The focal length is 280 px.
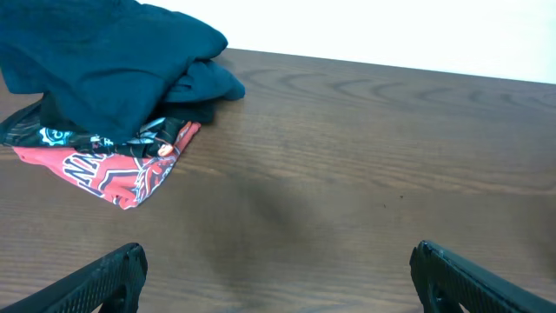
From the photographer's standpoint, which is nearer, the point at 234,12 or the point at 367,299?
the point at 367,299

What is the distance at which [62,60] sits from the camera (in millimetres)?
321

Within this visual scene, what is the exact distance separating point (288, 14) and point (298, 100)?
0.615 feet

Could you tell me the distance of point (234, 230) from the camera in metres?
0.40

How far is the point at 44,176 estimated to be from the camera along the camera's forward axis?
0.42 metres

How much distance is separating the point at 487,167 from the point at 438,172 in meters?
0.11

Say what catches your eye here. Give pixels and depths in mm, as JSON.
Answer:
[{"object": "printed garment", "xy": [114, 169], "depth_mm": 397}]

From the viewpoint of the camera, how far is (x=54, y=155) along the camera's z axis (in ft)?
1.29

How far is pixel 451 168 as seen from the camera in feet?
1.70

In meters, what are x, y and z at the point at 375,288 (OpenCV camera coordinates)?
(0.129, 0.176, 0.377)

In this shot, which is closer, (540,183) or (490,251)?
(490,251)

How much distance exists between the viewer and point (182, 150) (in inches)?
18.08

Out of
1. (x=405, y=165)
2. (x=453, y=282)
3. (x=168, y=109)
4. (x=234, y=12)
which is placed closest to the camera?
(x=453, y=282)

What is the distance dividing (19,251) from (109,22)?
32.4 cm

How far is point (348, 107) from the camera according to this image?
0.58 m

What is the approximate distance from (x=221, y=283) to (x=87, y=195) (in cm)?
23.6

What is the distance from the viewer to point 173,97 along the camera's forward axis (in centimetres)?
38.6

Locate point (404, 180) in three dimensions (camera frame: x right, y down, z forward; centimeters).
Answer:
(21.6, 4.0, 48.9)
